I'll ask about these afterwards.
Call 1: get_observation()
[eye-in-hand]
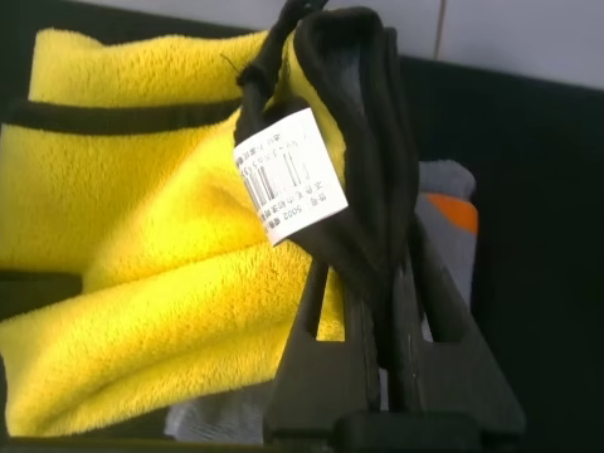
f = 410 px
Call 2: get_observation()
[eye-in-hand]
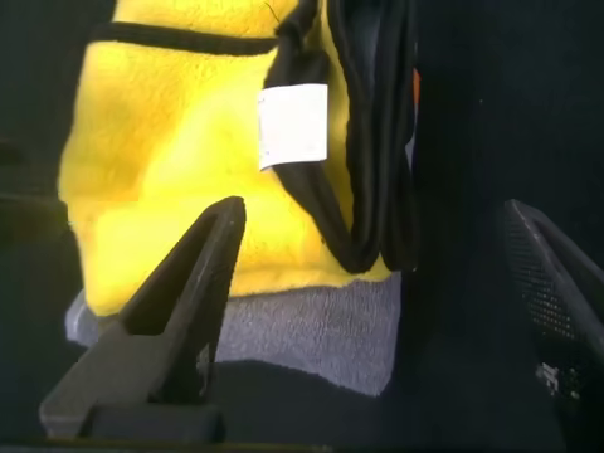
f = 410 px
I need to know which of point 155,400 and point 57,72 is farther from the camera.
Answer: Point 57,72
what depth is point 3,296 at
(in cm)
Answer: 26.3 cm
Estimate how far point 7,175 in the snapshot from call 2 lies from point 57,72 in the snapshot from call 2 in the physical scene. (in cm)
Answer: 7.8 cm
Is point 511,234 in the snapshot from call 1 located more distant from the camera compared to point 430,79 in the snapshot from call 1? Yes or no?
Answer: No
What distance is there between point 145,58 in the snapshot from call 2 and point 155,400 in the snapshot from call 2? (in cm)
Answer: 15.2 cm
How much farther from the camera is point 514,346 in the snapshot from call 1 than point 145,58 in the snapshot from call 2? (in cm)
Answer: 6.4 cm
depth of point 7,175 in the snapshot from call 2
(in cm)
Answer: 27.9 cm
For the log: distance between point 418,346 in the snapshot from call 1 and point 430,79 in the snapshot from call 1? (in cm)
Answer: 29.3 cm
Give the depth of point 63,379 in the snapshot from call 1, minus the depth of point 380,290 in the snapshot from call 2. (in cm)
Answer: -5.8 cm
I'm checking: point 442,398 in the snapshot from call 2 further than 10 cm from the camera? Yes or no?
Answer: Yes
